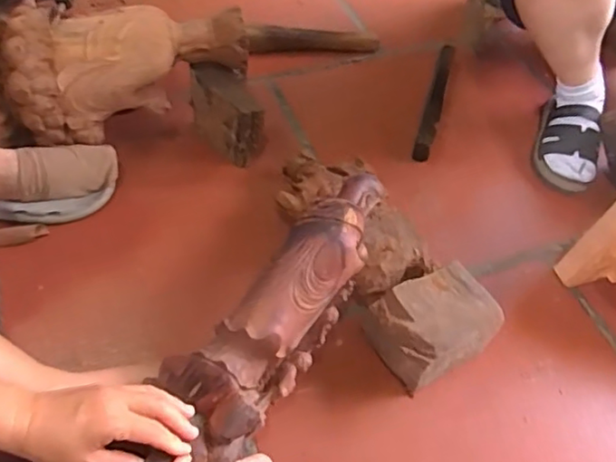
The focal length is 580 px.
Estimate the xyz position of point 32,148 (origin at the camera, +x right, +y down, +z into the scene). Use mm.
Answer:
(-390, -117, 806)

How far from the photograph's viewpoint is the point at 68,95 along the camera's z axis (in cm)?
78.5

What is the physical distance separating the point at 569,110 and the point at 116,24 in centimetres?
73.0

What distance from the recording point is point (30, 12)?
0.785 metres

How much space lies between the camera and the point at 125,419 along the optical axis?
1.516 feet

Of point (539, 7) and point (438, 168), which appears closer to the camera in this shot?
point (539, 7)

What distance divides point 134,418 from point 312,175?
18.52 inches

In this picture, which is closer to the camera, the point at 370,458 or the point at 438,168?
the point at 370,458

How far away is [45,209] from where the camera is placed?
0.828 m

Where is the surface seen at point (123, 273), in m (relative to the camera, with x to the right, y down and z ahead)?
(-0.265, 0.061, 0.823)

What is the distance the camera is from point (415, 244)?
0.760 meters

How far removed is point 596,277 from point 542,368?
0.527 feet

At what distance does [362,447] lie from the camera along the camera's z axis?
68.1cm

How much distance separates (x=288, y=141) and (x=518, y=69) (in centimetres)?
48.5

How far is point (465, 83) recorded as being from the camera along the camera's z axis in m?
1.088

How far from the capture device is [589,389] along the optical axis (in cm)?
75.6

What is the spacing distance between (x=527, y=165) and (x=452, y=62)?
0.875 ft

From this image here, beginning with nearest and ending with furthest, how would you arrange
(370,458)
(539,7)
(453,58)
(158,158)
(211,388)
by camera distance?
(211,388) < (370,458) < (539,7) < (158,158) < (453,58)

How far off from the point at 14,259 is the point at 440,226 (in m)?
0.633

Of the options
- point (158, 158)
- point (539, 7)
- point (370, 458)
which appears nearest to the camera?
point (370, 458)

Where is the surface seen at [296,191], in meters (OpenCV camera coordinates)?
(-0.016, -0.057, 0.830)

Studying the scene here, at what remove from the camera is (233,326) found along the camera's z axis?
23.23 inches

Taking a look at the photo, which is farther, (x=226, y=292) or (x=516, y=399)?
(x=226, y=292)
